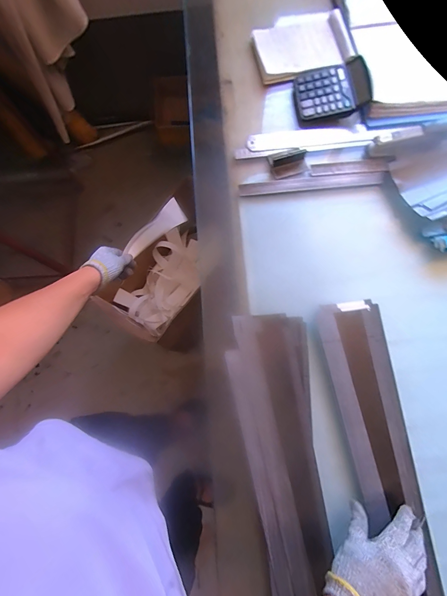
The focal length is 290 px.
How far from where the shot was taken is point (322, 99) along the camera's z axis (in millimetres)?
615

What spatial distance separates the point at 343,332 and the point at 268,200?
29.8 cm

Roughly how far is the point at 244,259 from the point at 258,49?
1.712 feet

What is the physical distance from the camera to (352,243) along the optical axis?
56.8 centimetres

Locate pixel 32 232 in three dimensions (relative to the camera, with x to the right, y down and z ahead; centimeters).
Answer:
(-90.9, -31.4, 136.4)

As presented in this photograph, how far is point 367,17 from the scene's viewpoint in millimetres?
725

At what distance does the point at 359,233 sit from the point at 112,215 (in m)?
1.25

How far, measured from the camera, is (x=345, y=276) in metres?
0.56

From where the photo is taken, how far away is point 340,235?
0.57 m

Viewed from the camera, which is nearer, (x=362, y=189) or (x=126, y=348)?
(x=362, y=189)

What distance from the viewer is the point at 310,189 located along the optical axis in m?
0.58

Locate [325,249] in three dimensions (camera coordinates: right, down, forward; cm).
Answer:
(20.3, -9.8, 57.1)

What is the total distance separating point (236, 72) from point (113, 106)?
1.12 m

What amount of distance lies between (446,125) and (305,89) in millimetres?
294

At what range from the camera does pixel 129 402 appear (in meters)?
1.28

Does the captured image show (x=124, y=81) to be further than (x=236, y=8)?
Yes

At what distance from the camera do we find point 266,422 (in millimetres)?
475

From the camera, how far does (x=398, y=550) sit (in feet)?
1.20

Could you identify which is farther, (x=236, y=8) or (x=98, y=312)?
(x=98, y=312)

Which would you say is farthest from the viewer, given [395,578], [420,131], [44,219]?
[44,219]

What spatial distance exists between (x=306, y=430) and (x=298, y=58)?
2.630 feet

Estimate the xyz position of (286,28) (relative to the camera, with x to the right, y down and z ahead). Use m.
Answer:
(0.150, -0.648, 0.687)

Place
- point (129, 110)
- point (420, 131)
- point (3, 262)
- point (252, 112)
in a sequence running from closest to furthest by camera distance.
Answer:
point (420, 131) < point (252, 112) < point (3, 262) < point (129, 110)
